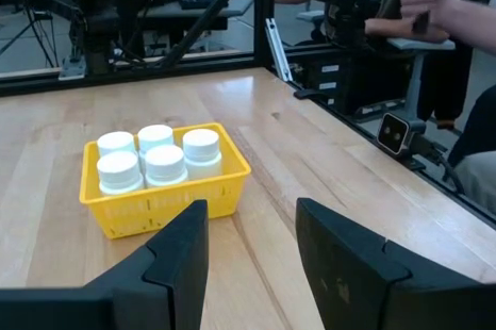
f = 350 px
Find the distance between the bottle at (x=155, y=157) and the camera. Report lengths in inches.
11.9 inches, roughly.
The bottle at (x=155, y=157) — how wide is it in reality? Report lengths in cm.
It measures about 3.5 centimeters.
